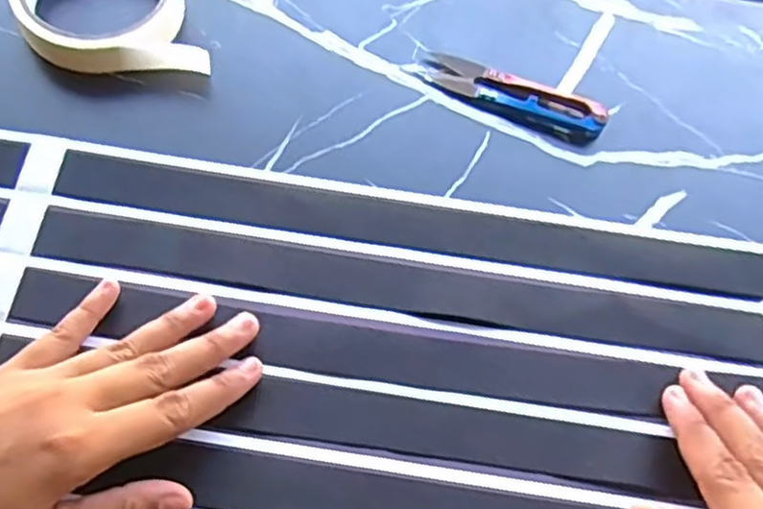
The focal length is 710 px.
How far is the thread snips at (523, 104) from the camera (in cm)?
39.7
